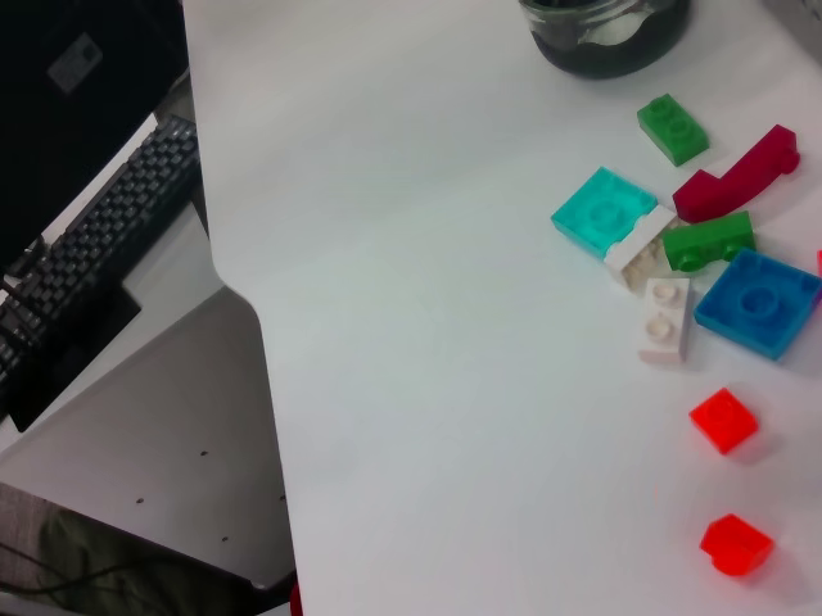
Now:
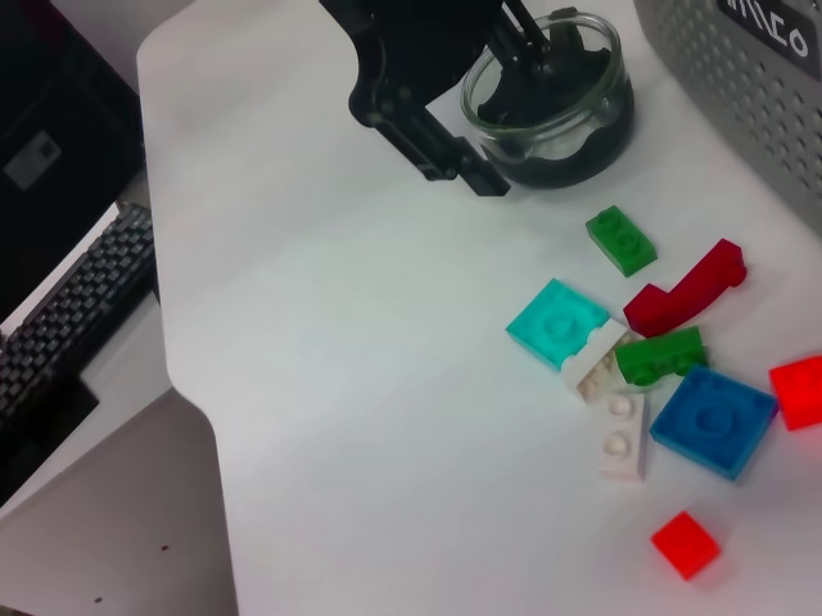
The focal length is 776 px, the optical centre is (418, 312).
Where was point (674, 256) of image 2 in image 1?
[726, 144]
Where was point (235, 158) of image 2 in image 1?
[277, 56]
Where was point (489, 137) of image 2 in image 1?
[540, 21]
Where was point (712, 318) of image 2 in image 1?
[762, 206]
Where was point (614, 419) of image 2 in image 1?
[658, 301]
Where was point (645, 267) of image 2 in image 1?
[696, 156]
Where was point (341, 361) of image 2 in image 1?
[383, 252]
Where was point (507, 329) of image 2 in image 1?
[552, 217]
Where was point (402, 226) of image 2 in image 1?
[447, 121]
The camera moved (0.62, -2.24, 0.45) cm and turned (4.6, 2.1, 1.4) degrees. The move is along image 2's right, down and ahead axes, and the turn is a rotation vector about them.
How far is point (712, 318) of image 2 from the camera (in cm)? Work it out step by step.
Same point in image 1: (762, 206)
Lens distortion: small
Corrected for the turn = (762, 206) rotated by (-4.6, -2.1, -1.4) degrees = (724, 262)
Disparity in y = 262 − 318 = -56 px
Pixels from centre = 262 − 312 = -50 px
Depth = (focal length × move down − pixels from centre × move ahead) / disparity = (776 × (-2.24) − (-50) × 0.45) / (-56) = (-1738.24 − (-22.5)) / (-56) = -1715.74 / (-56) = 30.6 cm
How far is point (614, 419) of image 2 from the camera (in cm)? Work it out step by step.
Same point in image 1: (658, 301)
Lens distortion: small
Corrected for the turn = (658, 301) rotated by (-4.6, -2.1, -1.4) degrees = (628, 358)
Disparity in y = 358 − 419 = -61 px
Pixels from centre = 358 − 312 = 46 px
Depth = (focal length × move down − pixels from centre × move ahead) / disparity = (776 × (-2.24) − 46 × 0.45) / (-61) = (-1738.24 − 20.7) / (-61) = -1758.94 / (-61) = 28.8 cm
